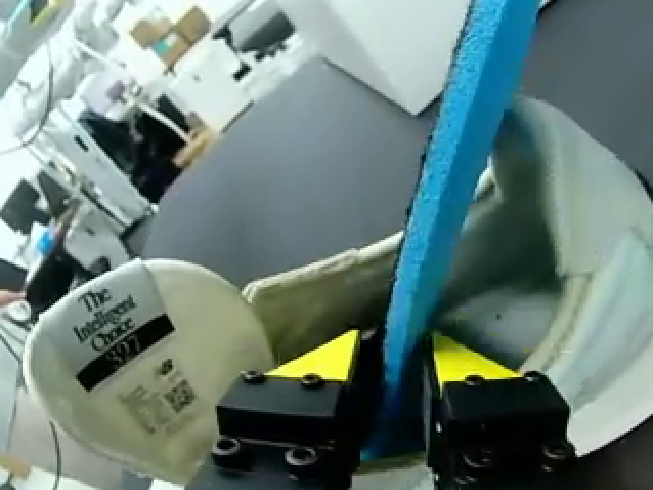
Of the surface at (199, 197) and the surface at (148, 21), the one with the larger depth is the surface at (148, 21).
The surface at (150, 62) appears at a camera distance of 384 cm.
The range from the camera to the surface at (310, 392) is 9 cm.
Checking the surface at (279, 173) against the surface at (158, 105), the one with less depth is the surface at (279, 173).
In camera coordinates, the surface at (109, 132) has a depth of 374 cm.
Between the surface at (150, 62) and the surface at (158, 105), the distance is 47 cm.
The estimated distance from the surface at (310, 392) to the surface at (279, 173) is 39 cm.
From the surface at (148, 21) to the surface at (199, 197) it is 390 cm.
